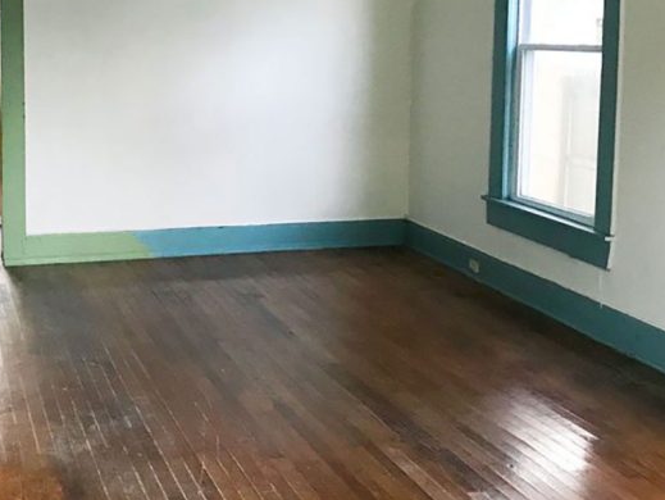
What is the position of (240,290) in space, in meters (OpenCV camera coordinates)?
(-0.53, 0.23, 6.01)

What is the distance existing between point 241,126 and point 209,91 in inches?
12.4

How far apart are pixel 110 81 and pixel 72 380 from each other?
2.53m

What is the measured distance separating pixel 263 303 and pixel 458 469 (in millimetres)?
2201

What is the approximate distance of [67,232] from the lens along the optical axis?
21.3 ft

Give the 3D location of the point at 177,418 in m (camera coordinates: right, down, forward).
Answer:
(-0.61, 0.65, 4.10)

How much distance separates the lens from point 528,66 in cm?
588

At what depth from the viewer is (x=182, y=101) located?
6.59 metres

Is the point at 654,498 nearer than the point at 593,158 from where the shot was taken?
Yes

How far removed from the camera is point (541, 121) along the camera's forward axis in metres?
5.84

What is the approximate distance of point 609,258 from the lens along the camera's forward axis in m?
5.16

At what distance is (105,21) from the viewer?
6.31m

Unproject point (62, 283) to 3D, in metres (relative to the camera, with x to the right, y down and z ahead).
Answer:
(-1.57, 0.20, 6.01)

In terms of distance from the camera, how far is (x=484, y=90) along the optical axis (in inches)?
245

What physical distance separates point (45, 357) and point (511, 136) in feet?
9.43

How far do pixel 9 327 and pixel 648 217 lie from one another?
122 inches

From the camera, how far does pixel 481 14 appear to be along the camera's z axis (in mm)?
6200

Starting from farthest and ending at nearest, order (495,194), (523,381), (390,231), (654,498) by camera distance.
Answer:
(390,231) → (495,194) → (523,381) → (654,498)

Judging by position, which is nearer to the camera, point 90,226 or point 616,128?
point 616,128

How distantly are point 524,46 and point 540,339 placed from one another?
166cm

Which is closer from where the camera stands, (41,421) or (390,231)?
(41,421)

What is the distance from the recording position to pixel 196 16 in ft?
21.3

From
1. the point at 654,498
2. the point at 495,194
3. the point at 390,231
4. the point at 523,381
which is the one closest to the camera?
the point at 654,498
